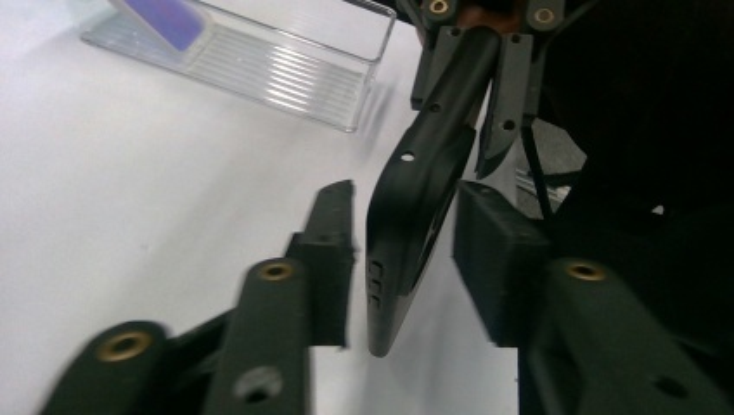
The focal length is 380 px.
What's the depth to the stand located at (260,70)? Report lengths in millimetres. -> 348 mm
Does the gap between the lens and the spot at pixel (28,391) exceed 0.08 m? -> Yes
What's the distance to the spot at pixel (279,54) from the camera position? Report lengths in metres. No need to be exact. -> 0.37 m
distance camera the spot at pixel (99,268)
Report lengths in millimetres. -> 213 mm
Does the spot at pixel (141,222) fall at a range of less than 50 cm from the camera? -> Yes
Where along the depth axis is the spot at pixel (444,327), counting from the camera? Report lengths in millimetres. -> 245 mm
